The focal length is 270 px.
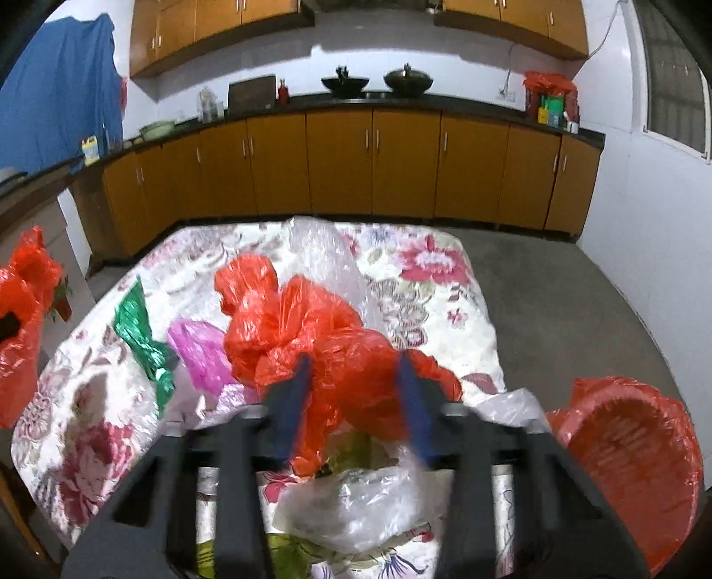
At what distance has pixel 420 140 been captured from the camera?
4.376 ft

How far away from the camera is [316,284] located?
7.12 inches

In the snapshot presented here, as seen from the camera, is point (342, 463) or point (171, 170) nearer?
point (342, 463)

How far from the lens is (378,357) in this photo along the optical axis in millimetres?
106

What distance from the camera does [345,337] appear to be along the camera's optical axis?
11.6cm

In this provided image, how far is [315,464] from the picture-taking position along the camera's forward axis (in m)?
0.128

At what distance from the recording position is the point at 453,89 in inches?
59.60

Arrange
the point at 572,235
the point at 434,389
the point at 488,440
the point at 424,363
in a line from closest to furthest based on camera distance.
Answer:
1. the point at 488,440
2. the point at 434,389
3. the point at 424,363
4. the point at 572,235

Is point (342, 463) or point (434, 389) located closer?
point (434, 389)

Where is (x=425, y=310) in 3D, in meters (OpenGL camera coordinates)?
(0.073, -0.022, -0.282)

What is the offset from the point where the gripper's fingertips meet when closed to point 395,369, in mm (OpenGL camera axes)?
(15, 4, 22)

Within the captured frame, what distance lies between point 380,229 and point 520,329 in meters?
0.826

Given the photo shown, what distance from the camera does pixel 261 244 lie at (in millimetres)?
406

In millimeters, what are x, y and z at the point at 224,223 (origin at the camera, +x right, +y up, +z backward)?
(-946, 471, -1772)

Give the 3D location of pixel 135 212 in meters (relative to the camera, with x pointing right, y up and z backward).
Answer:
(-1.455, 0.504, -1.325)

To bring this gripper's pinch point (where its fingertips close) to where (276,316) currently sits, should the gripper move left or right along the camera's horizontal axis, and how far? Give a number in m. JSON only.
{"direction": "left", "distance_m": 0.049}

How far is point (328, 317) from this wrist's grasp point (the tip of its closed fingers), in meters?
0.047

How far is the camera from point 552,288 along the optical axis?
44.28 inches

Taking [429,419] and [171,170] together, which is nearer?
[429,419]

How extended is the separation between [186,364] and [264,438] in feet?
0.518

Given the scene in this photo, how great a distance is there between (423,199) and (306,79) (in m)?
1.279

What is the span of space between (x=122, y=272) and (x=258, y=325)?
1897 mm

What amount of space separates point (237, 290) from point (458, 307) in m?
0.220

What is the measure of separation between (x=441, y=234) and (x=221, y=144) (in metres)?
1.637

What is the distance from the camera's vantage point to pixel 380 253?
375mm

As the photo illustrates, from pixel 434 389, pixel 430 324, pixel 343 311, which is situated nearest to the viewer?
pixel 434 389

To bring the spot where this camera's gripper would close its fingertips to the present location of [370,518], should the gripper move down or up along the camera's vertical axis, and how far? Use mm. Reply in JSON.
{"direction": "down", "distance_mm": 85}
